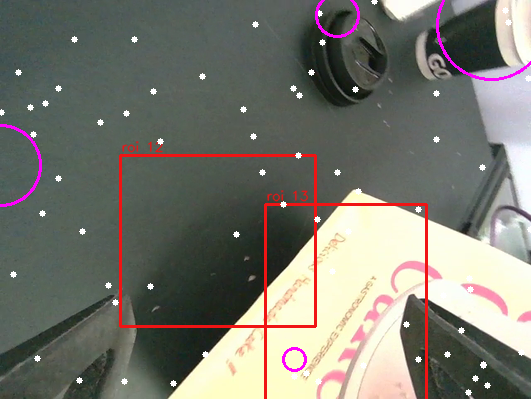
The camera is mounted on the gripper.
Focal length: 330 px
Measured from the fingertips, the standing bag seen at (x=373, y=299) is 4.7 inches away.
